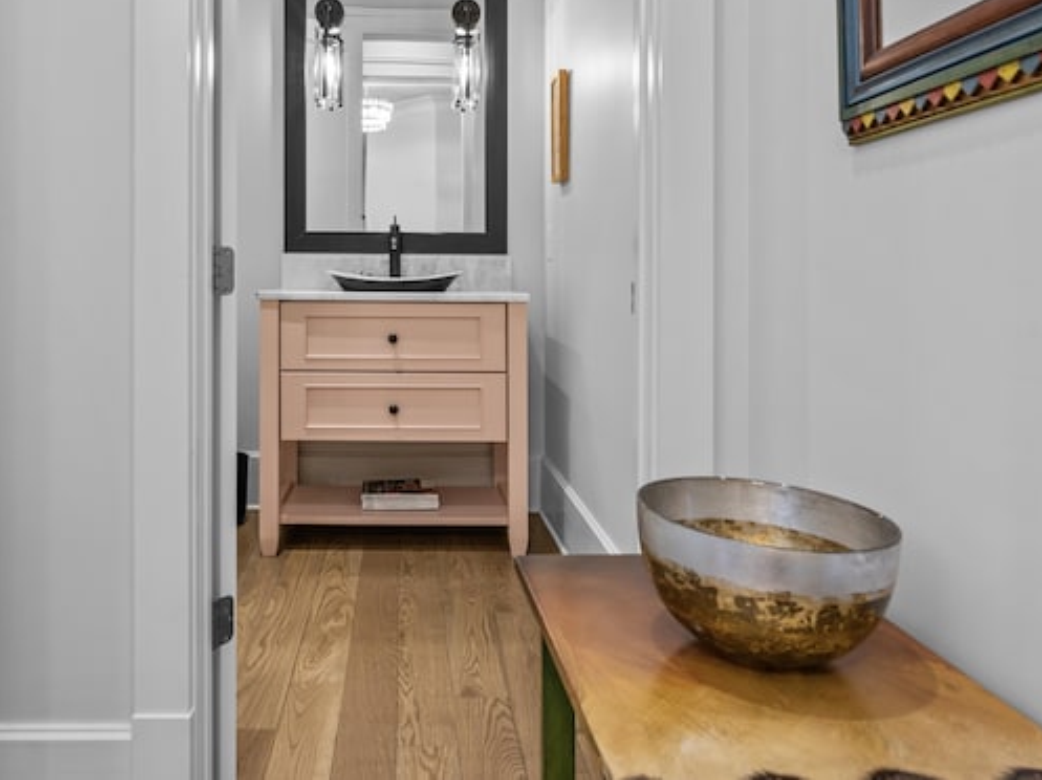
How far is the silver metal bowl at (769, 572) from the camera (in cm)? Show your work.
Endpoints: (640, 552), (901, 552)
Actual size ≈ 22.8 cm
Apparent size = 901 − 640 = 261 px
Focal length ≈ 860 px
Distance from the camera = focal length × actual size / apparent size = 860 × 22.8 / 261 = 75.1 cm
